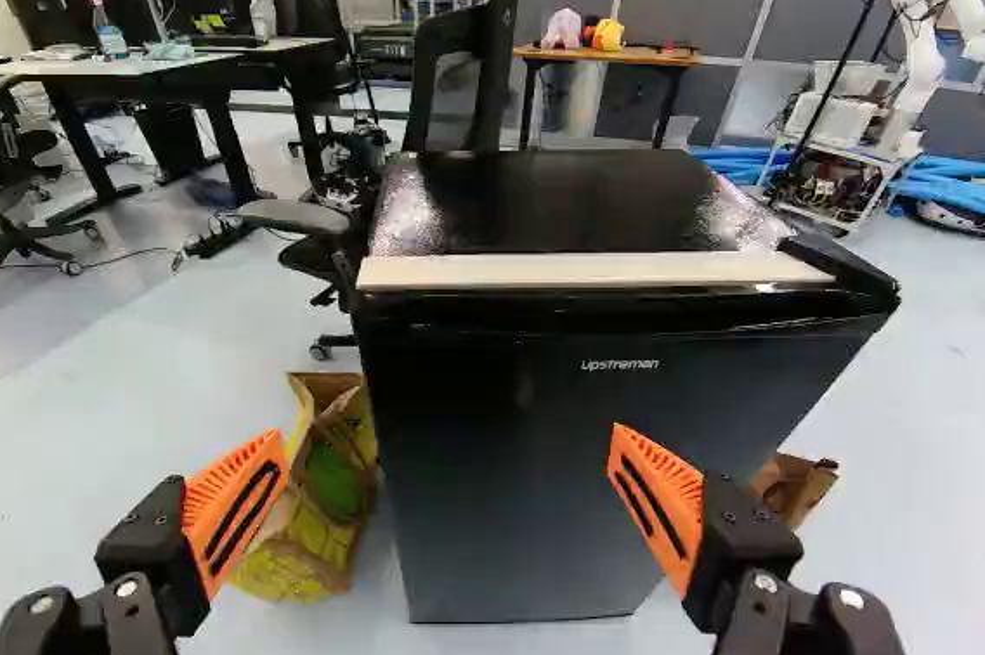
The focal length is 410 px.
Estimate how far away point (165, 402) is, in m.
1.27
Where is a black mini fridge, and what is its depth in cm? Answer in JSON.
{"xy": [552, 297], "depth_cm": 33.8}
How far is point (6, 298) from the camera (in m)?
1.70
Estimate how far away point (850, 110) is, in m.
1.93
